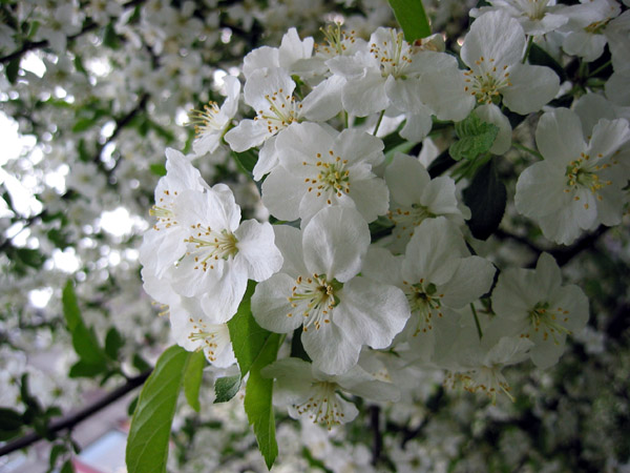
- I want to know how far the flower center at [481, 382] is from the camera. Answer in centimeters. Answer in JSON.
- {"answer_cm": 19.3}
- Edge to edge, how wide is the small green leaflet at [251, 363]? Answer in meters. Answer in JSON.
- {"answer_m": 0.016}
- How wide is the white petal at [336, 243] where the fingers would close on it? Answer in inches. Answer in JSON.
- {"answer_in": 0.6}
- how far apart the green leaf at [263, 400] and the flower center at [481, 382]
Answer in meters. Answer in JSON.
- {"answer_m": 0.067}
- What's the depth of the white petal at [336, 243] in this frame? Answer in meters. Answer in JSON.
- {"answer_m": 0.155}
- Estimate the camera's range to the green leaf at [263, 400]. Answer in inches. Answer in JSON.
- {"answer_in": 6.7}
